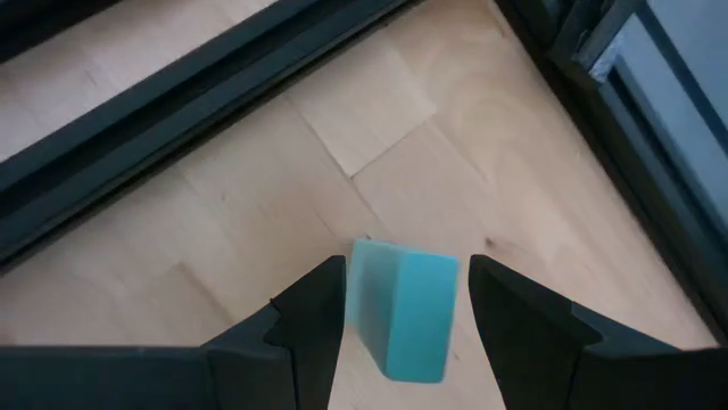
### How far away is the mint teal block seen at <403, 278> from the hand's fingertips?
32 mm

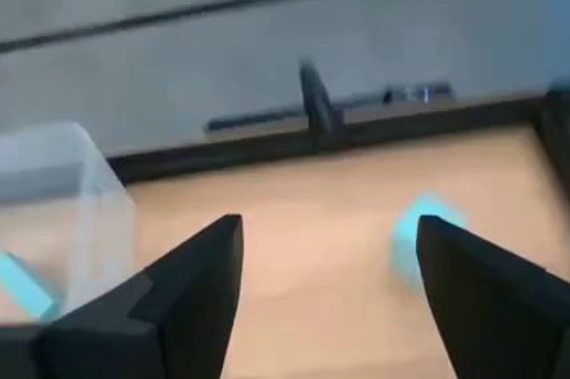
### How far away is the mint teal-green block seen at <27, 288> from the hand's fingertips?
293 mm

